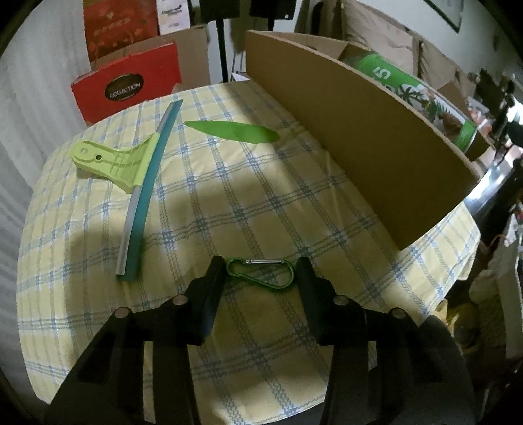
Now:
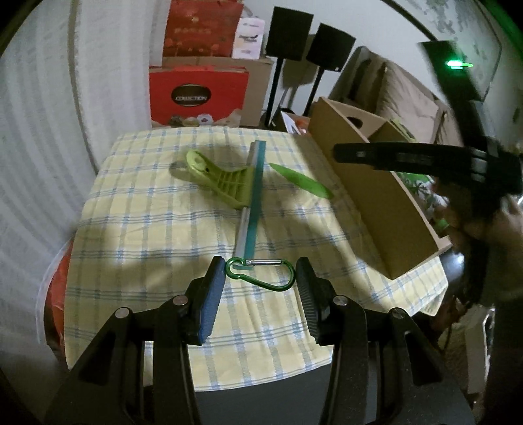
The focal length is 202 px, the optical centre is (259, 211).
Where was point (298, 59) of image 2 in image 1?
[237, 14]
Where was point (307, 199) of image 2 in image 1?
[234, 151]
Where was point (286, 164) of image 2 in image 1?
[208, 117]
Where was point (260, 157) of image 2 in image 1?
[171, 119]
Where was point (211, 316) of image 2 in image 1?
on the gripper
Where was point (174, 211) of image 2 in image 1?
[72, 219]
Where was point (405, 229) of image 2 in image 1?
[405, 156]
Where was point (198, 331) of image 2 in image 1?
on the gripper
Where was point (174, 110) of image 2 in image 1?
[113, 109]
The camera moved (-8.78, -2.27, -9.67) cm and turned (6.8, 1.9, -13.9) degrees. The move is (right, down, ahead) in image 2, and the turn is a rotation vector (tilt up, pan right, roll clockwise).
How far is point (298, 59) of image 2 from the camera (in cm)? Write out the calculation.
In image 1: (237, 14)
Lens distortion: too large to triangulate
Estimated depth ≈ 60.9 cm
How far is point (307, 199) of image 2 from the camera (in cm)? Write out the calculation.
In image 1: (234, 151)
Lens distortion: small
Corrected for the turn = (234, 151) rotated by (-6.8, -1.9, 13.9) degrees = (240, 171)
Parallax in x = 240 - 307 = -67 px
Pixels from centre = 240 - 259 = -19 px
Depth = (focal length * move right - pixels from centre * move ahead) / parallax = (202 * (-8.78) - (-19) * (-9.67)) / (-67) = (-1773.56 - 183.73) / (-67) = -1957.29 / (-67) = 29.2 cm
